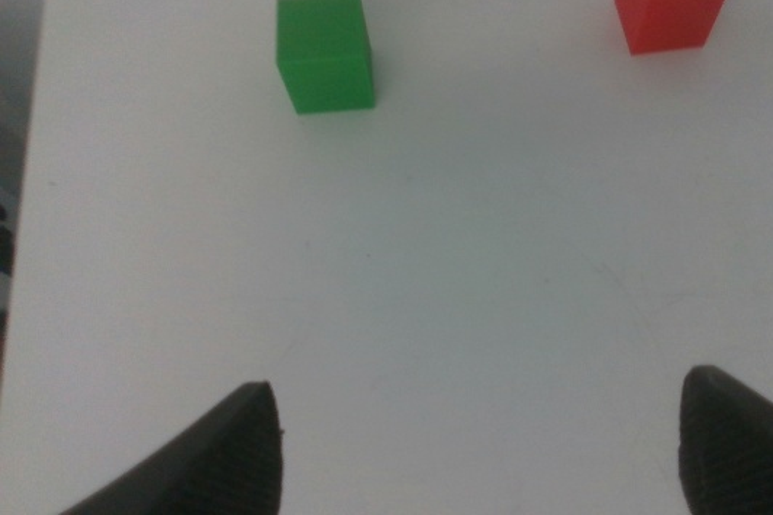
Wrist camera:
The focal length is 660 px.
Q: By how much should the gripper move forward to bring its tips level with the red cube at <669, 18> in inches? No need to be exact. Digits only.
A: 13
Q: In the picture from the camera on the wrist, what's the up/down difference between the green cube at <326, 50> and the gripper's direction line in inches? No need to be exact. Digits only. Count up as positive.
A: 2
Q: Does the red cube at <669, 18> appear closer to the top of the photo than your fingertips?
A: yes
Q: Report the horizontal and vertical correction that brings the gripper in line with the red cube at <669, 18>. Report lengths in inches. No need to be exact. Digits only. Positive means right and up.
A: 5, 2
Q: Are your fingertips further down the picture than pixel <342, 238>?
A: yes
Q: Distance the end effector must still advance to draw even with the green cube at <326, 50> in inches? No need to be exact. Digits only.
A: 12
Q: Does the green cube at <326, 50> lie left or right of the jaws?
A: left
